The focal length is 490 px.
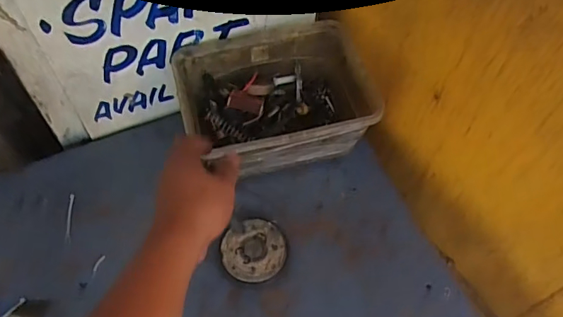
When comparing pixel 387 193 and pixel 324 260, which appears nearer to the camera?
pixel 324 260

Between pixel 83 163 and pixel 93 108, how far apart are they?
8.8 centimetres

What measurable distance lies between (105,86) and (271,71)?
255 mm

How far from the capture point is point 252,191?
748 millimetres

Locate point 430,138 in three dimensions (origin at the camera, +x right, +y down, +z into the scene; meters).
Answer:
(0.228, -0.031, 0.748)

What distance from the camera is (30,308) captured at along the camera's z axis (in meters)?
0.639

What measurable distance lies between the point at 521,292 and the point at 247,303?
41.9 centimetres

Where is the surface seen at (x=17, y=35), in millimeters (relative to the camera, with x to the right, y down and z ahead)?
(-338, -158, 622)

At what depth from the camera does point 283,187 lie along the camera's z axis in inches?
29.33

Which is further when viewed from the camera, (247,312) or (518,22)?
(247,312)

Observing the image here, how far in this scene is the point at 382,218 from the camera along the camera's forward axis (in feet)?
2.399

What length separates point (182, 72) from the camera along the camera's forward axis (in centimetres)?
71.6

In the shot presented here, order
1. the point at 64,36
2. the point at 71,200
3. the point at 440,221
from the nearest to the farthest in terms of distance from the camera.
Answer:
the point at 64,36 < the point at 71,200 < the point at 440,221

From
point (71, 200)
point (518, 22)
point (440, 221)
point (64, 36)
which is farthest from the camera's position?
point (440, 221)

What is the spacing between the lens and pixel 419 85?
70.6 cm

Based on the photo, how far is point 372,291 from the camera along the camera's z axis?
0.647 meters

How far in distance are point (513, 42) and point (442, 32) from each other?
103mm

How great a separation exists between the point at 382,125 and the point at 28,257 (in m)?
0.584

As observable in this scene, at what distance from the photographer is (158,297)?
0.351 m

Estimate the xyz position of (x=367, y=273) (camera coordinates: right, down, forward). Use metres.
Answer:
(0.116, 0.156, 0.659)

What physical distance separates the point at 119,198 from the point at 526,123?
0.573m

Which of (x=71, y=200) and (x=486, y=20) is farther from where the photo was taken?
(x=71, y=200)

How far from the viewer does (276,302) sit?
0.640 metres
